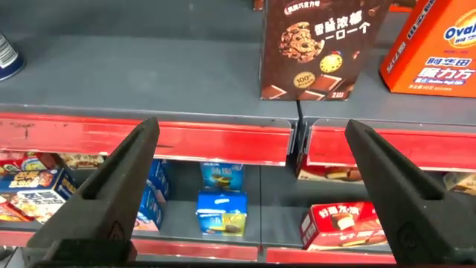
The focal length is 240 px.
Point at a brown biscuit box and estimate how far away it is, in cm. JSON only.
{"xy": [321, 33], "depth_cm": 19.4}
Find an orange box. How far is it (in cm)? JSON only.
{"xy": [428, 64], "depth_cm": 22.5}
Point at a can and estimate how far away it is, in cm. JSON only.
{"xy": [12, 62], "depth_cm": 26.5}
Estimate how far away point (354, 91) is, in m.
0.255
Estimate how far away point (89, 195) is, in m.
0.078
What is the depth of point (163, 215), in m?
0.548
